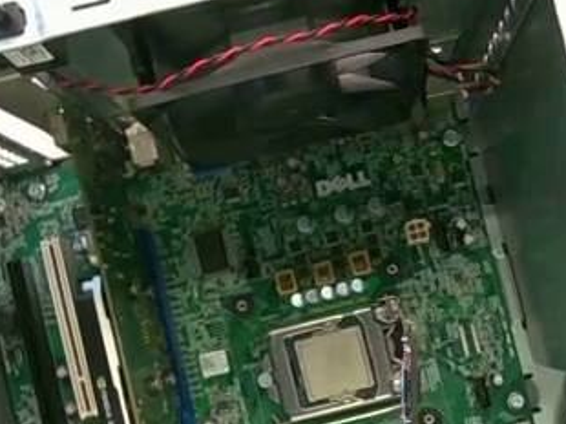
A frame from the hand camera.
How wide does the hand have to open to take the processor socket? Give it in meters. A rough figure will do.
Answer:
0.06
